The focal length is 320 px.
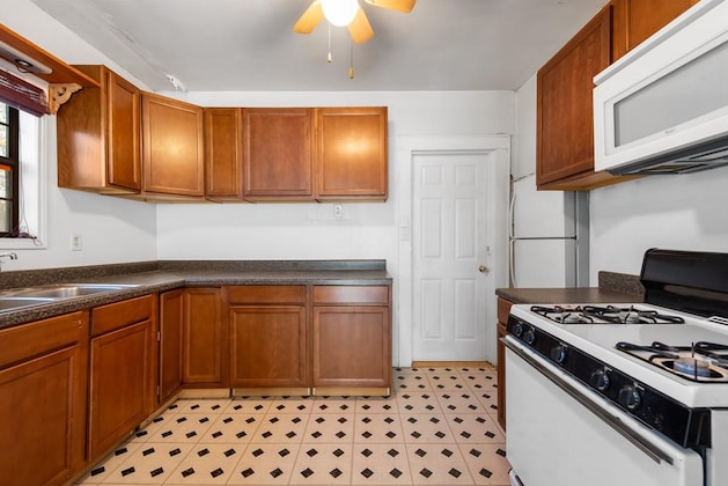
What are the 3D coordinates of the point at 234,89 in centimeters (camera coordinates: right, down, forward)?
(-118, -140, 288)

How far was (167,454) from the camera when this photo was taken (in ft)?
5.76

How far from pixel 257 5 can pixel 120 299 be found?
1.86 meters

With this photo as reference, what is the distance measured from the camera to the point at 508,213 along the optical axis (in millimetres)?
2893

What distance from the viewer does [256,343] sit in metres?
2.34

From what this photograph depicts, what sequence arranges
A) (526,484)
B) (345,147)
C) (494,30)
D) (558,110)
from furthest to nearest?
(345,147) → (494,30) → (558,110) → (526,484)

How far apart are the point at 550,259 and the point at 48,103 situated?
11.1 feet

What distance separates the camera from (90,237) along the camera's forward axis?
7.35 feet

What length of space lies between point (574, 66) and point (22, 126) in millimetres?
3160

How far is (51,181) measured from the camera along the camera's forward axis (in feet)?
6.53

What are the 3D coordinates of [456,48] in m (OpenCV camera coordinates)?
(0.67, -1.41, 2.28)

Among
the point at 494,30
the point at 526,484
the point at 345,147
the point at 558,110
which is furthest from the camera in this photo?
the point at 345,147

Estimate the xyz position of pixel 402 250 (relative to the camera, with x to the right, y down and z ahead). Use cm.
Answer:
(35, 7, 292)

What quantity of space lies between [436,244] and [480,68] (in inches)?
59.6

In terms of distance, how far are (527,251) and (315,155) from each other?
6.18 feet

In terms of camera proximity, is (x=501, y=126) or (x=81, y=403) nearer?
(x=81, y=403)

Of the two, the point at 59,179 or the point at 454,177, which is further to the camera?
the point at 454,177

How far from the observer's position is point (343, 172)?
2.57m

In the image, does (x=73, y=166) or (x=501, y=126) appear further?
(x=501, y=126)

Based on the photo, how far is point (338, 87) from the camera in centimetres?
283

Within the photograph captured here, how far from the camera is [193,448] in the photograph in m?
1.81

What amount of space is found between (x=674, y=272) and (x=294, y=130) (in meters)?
2.49

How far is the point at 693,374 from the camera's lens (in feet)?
2.35
